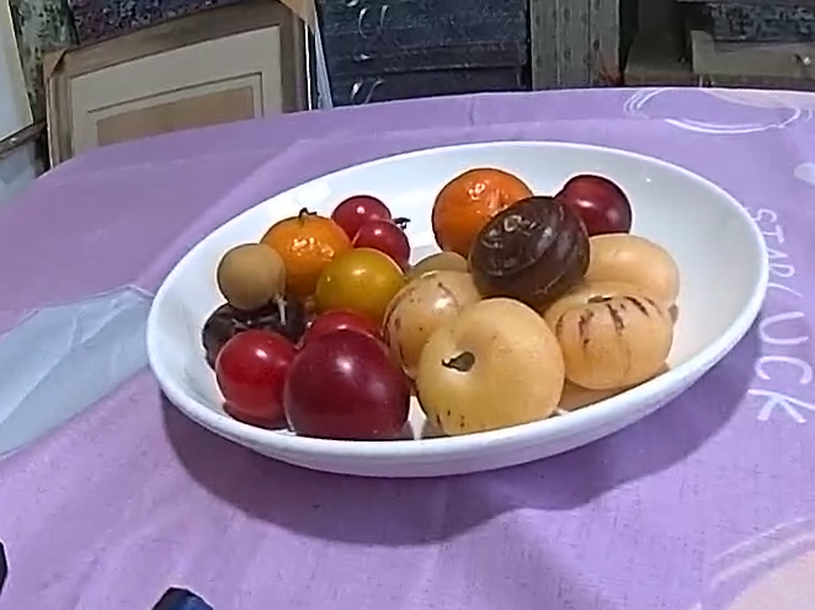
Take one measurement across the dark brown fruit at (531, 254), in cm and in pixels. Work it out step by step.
Real size ≈ 4.4 cm
Endpoints: (479, 290), (583, 219)
Size in the image = √((583 − 479)² + (290 − 219)²) = 126 px
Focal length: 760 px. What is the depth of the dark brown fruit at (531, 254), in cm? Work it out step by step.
Depth = focal length × real size ÷ size in the image = 760 × 4.4 ÷ 126 = 26.5 cm
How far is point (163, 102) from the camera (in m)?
1.272
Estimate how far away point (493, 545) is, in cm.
21.7
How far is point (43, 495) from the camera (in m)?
0.253
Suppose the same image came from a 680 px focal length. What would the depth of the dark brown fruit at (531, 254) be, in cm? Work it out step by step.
Depth = focal length × real size ÷ size in the image = 680 × 4.4 ÷ 126 = 23.7 cm
